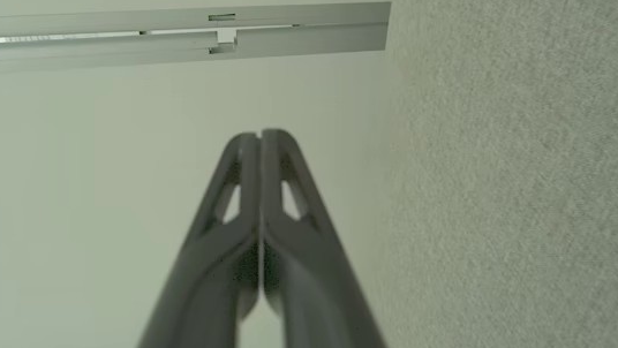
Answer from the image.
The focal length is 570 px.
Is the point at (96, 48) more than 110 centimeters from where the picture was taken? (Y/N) N
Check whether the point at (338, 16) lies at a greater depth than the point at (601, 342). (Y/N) Y
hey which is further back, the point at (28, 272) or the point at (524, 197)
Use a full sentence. Between the point at (28, 272) and the point at (524, 197), the object deeper in the scene is the point at (28, 272).
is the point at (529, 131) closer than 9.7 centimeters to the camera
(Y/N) N
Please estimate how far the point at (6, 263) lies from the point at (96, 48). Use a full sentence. The real-world distance between the point at (6, 263) and the point at (96, 48) is approximately 44.7 centimeters.
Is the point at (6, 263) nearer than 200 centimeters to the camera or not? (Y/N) Y
